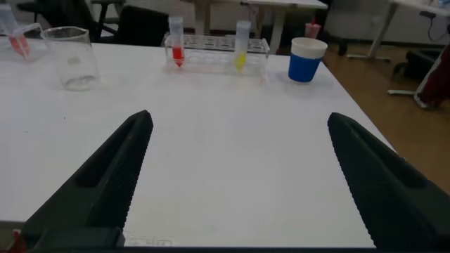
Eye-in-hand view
Ignore everything else; how wide is the blue cup? (in inches)
approximately 2.5 inches
Measure the blue cup for me, longest side. (in inches)
approximately 4.0 inches
How far into the scene is the blue cup, counting from the camera? (in inches)
approximately 19.0 inches
